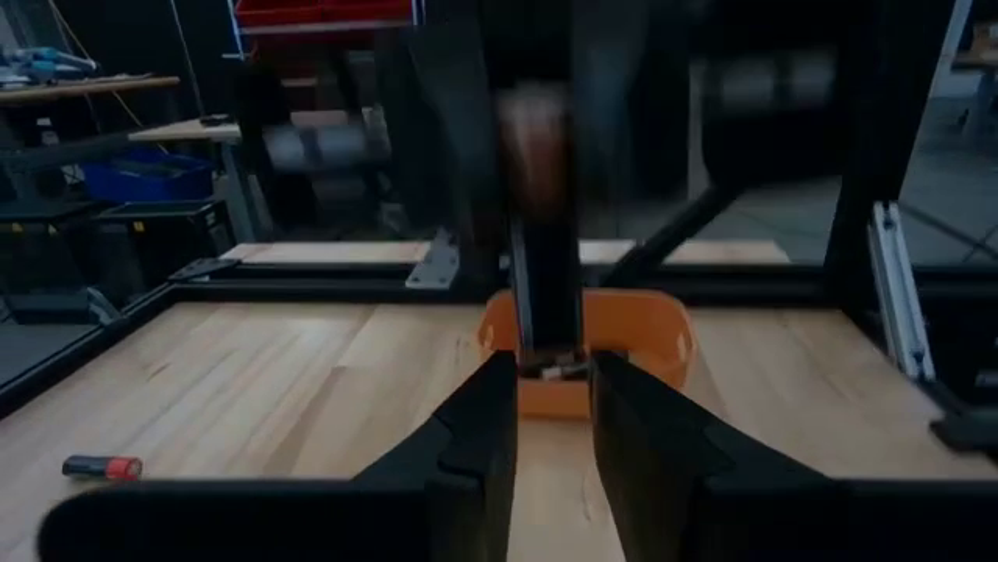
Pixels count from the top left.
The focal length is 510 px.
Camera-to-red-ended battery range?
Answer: 339 mm.
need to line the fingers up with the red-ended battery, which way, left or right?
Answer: Left.
